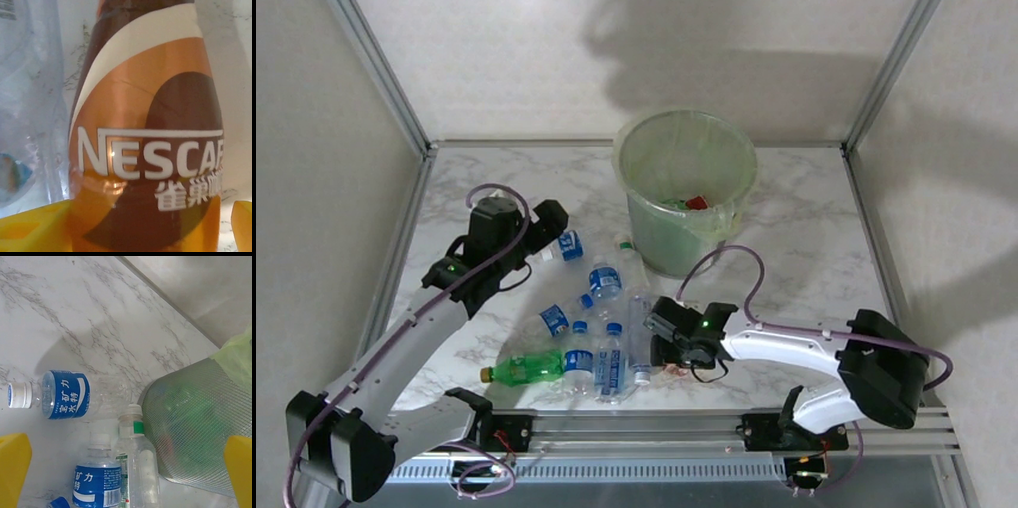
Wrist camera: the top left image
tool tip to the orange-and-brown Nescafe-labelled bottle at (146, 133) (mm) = 52
